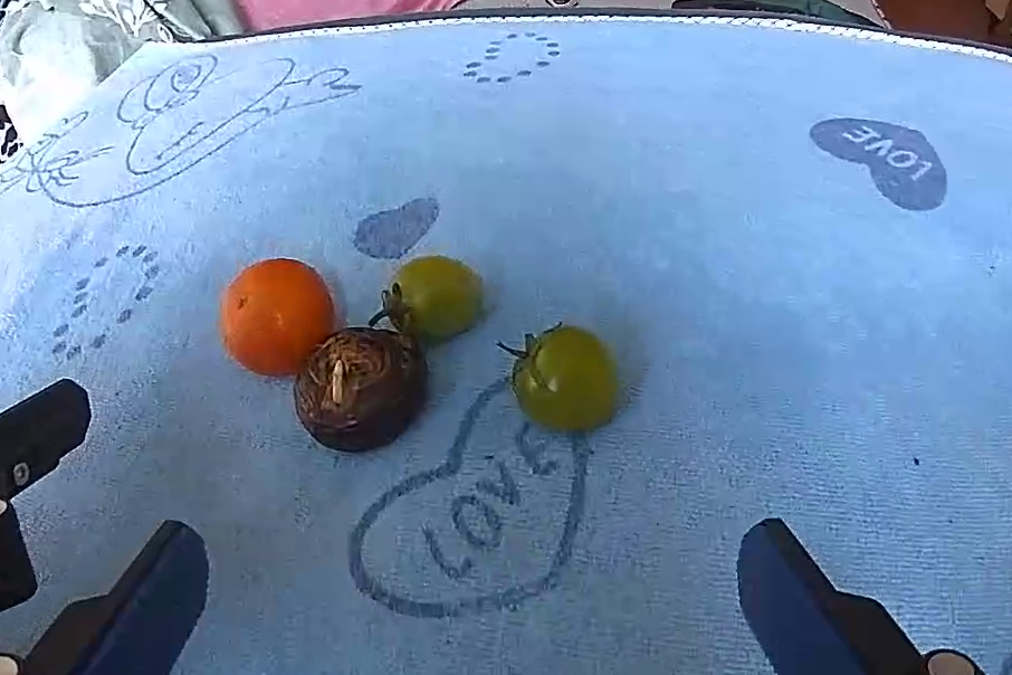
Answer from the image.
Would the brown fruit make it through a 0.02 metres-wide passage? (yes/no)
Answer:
no
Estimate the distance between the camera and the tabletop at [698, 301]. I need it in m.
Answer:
Somewhere near 0.222 metres.
